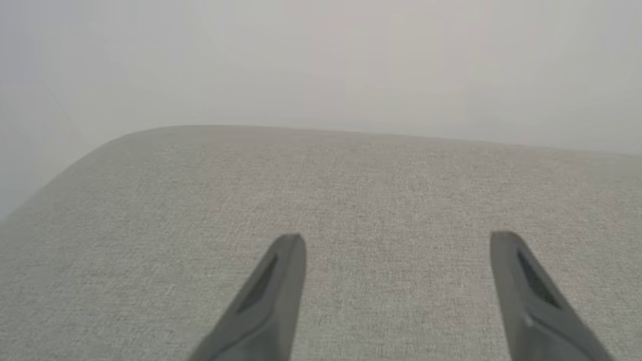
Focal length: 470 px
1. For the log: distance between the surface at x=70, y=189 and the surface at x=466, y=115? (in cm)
I'd say 52.0 centimeters.
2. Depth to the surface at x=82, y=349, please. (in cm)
I'd estimate 26.9 centimeters.
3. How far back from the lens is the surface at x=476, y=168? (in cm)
Somewhere near 41.9 centimeters.
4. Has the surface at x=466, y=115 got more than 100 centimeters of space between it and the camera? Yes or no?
No
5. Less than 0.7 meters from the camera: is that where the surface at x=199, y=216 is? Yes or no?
Yes
